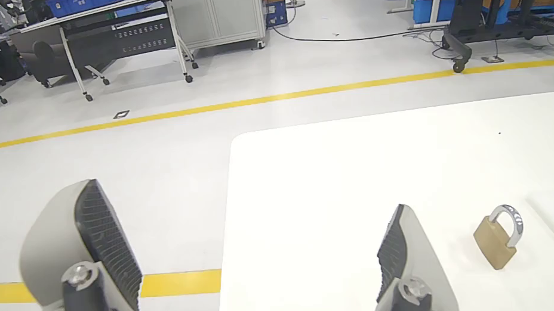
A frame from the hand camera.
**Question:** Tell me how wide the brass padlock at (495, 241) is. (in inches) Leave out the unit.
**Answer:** 2.1

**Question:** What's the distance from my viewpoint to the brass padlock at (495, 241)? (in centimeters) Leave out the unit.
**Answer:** 26.9

